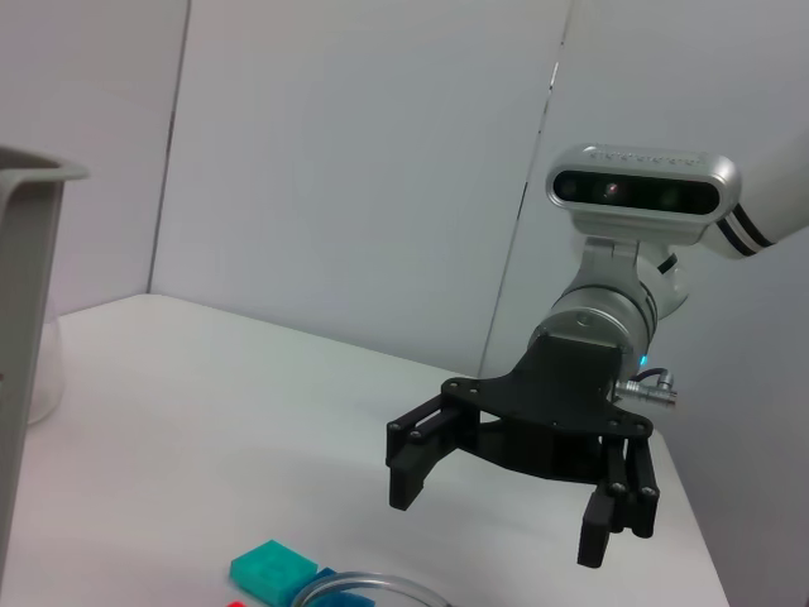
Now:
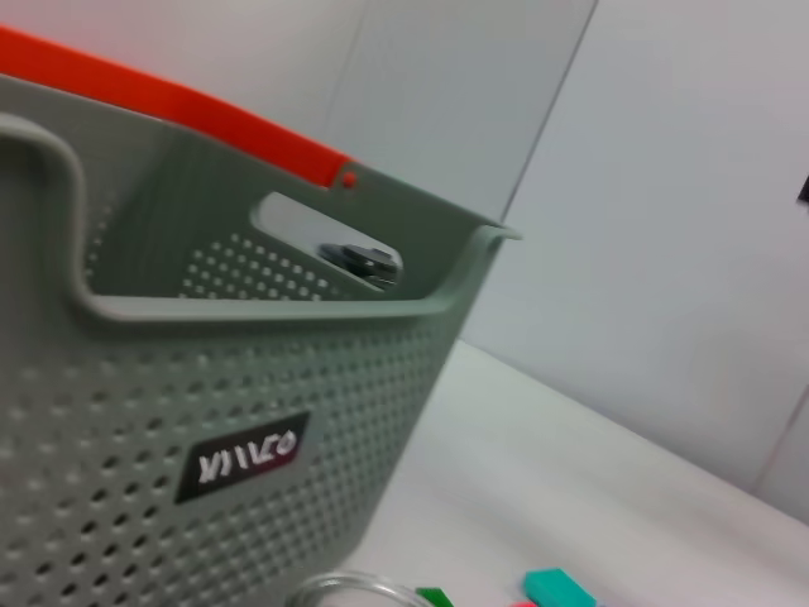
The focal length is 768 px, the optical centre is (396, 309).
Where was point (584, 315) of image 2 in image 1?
[283, 238]
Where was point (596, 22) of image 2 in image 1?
out of view
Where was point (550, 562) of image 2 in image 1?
[266, 529]
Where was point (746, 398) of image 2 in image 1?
[453, 285]
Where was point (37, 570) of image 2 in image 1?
out of view
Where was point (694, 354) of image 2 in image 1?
[397, 253]
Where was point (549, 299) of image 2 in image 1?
[242, 229]
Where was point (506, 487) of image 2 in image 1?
[213, 456]
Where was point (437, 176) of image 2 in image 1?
[61, 113]
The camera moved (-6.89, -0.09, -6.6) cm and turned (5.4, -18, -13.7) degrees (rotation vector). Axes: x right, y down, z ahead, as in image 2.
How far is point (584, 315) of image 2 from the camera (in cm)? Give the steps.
In image 1: (283, 238)
Lens distortion: small
Corrected for the turn = (283, 238) rotated by (-5.4, 18, 13.7) degrees = (536, 315)
Parallax in x = 536 - 584 = -48 px
Pixels from centre = 536 - 396 = 140 px
Depth = (focal length × move right - pixels from centre × move ahead) / parallax = (768 × (-6.89) - 140 × (-6.6)) / (-48) = (-5291.52 - (-924)) / (-48) = -4367.52 / (-48) = 91.0 cm
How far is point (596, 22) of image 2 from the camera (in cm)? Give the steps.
In image 1: out of view, so can't triangulate
Depth ≈ 89.9 cm
